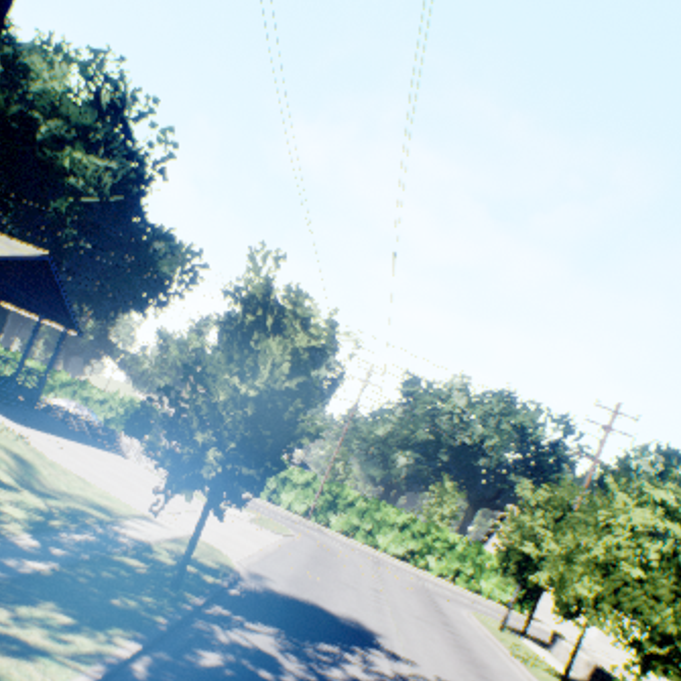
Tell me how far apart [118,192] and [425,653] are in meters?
71.6

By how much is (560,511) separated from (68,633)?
1060 inches

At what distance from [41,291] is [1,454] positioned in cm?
1359

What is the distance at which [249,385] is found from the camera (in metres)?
11.1

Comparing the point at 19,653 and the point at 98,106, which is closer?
the point at 19,653

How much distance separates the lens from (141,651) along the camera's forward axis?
792 centimetres

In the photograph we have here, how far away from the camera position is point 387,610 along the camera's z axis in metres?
21.0

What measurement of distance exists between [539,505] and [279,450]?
2114 centimetres

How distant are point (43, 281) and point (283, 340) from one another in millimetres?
19625

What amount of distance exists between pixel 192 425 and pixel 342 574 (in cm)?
1586

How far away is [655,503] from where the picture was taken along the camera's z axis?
17.2 meters

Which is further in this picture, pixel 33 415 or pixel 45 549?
pixel 33 415

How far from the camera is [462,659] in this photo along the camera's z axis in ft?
60.2

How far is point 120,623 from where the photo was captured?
8.39 metres

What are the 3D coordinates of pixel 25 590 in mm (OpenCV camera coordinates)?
(-4287, 3401, 7910)

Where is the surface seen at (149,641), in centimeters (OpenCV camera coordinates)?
(-263, 416, 823)

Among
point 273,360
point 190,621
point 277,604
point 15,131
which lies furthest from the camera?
point 15,131

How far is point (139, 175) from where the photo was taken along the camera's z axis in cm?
7366

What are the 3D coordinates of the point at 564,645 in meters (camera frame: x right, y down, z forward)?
(9.21, 13.01, 28.29)

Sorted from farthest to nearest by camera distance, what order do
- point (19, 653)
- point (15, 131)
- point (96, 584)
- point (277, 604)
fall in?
point (15, 131)
point (277, 604)
point (96, 584)
point (19, 653)

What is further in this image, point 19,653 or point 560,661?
point 560,661

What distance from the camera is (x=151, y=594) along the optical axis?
34.2 ft

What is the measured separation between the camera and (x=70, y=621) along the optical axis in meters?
7.60
